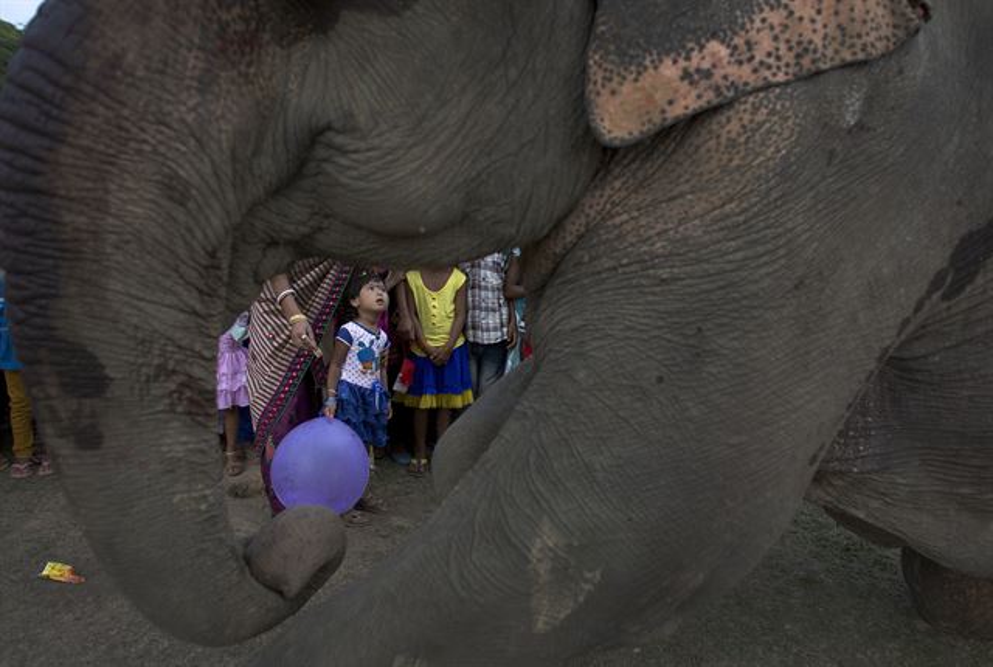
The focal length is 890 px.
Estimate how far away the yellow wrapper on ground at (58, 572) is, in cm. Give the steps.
Endpoints: (41, 569), (83, 579)
True size ≈ 15.5 cm
Size in pixels = √((83 - 41)² + (579 - 569)²) = 43 px
Distance = focal length × true size / size in pixels = 890 × 15.5 / 43 = 320.8 cm
